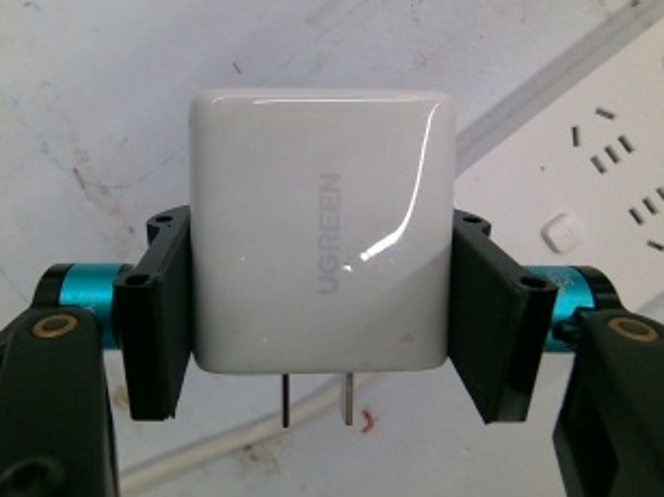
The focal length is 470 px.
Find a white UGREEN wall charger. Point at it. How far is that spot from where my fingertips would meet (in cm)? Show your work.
Where the fingertips would meet: at (310, 268), depth ≈ 11.4 cm
White UGREEN wall charger: at (323, 165), depth ≈ 8.5 cm
Forward = object depth - fingertip depth = 8.5 - 11.4 = -2.9 cm
Right of the fingertips ≈ 0.0 cm
Down from the fingertips ≈ -2.1 cm
Distance = √(forward² + right² + down²) = √((-2.9)² + 0.0² + (-2.1)²) = 3.6 cm
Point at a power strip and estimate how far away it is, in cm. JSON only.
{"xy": [600, 186], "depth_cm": 18.0}
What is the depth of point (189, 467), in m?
0.22
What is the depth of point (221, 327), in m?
0.09
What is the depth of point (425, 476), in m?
0.22
